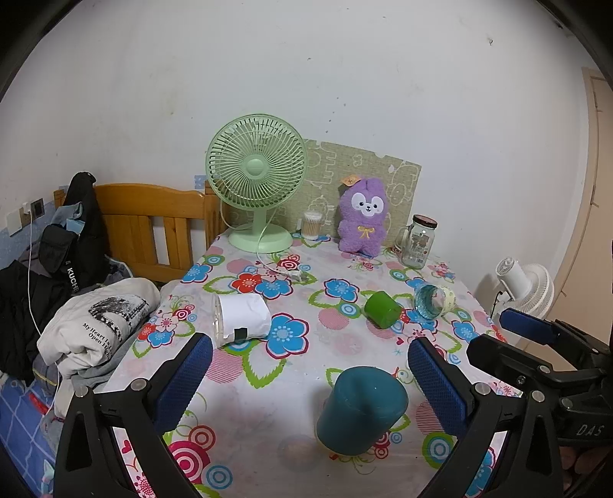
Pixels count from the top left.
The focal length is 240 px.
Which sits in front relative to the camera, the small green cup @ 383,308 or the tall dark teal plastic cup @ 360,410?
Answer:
tall dark teal plastic cup
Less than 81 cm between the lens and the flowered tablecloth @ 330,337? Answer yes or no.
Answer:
Yes.
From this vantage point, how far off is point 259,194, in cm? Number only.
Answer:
47.3
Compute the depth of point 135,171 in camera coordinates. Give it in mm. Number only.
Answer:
611
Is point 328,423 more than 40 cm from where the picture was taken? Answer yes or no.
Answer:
No.
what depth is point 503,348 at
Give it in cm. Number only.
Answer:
8.7
